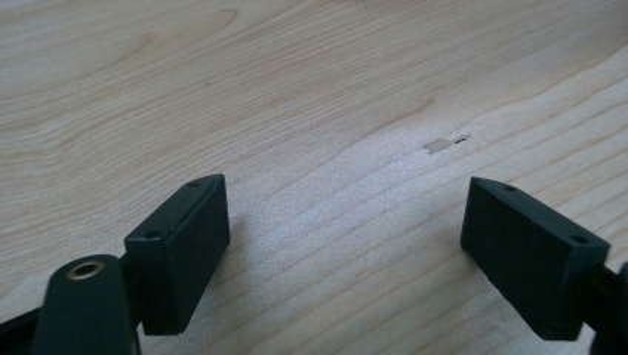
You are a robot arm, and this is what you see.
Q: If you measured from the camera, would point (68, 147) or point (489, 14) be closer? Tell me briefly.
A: Going with point (68, 147).
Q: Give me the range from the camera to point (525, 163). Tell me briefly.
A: Looks like 118 mm.
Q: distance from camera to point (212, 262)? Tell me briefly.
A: Around 79 mm.
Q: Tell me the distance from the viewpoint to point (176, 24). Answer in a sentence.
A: The camera is 155 mm from point (176, 24).
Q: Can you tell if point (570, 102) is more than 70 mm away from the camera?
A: Yes.
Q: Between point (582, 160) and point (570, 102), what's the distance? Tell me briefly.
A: Approximately 29 mm.
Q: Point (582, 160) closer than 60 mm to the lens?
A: No.
